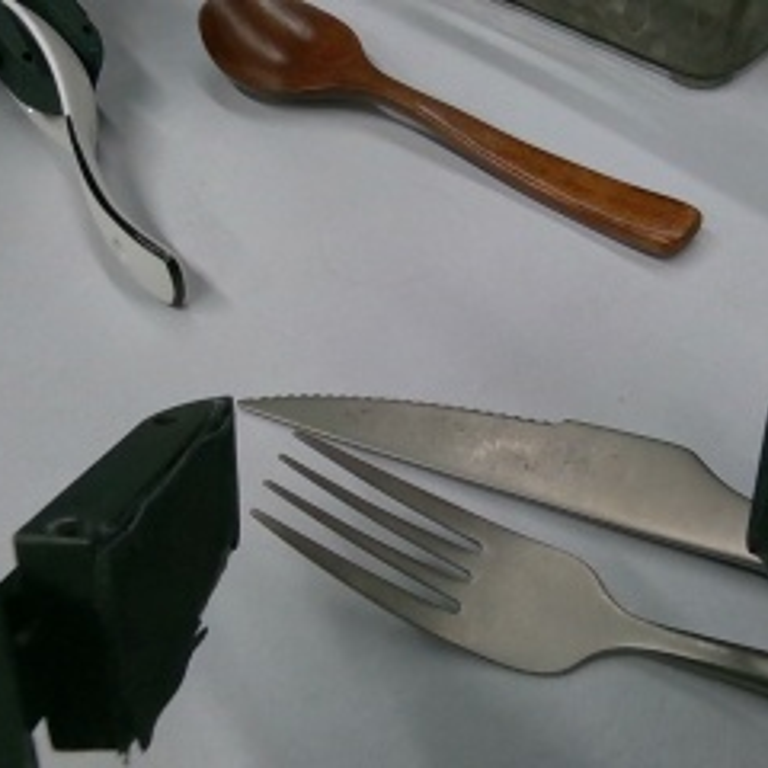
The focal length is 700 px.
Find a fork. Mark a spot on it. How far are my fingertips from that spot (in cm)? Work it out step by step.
Where the fingertips would meet: at (479, 424), depth ≈ 11.2 cm
Fork: at (513, 600), depth ≈ 12.3 cm
Forward = object depth - fingertip depth = 12.3 - 11.2 = 1.1 cm
Right of the fingertips ≈ 0.7 cm
Down from the fingertips ≈ 3.2 cm
Distance = sqrt(forward^2 + right^2 + down^2) = sqrt(1.1^2 + 0.7^2 + 3.2^2) = 3.5 cm
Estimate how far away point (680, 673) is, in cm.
11.3
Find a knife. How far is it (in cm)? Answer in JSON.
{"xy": [632, 481], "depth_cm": 13.3}
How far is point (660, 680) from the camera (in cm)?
11.2
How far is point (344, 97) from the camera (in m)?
0.220
